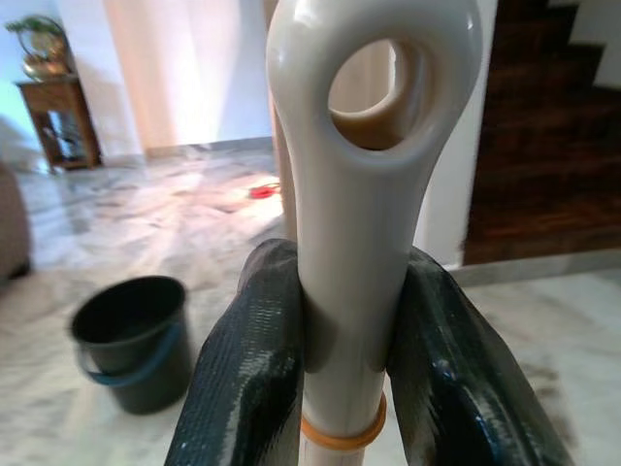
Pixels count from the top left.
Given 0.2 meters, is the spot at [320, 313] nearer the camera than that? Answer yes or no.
yes
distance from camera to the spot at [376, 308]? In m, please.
0.073 meters
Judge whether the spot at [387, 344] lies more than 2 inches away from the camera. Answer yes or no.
yes
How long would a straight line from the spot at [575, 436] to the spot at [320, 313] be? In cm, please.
104.5 centimeters
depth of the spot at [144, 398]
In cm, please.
92.1 centimeters
